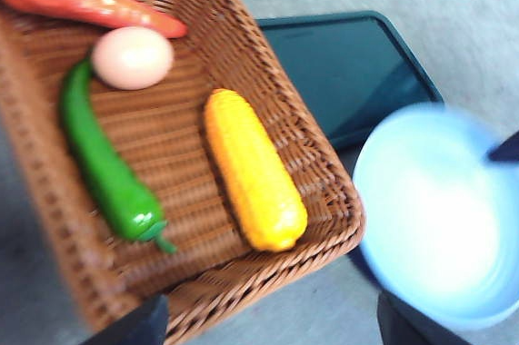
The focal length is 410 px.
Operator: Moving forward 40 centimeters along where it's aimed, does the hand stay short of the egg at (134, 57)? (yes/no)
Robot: No
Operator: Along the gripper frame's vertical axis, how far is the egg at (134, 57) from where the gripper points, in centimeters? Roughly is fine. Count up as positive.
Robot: 7
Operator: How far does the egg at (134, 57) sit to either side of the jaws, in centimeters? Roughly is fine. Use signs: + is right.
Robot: -10
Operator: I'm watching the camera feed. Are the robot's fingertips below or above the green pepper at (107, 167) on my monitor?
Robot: Below
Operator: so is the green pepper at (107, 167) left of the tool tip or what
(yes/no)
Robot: Yes
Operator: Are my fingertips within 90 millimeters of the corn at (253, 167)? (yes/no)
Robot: No
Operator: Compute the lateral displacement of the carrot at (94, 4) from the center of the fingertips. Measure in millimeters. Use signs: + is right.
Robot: -132
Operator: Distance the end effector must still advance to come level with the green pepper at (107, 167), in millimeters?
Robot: 148
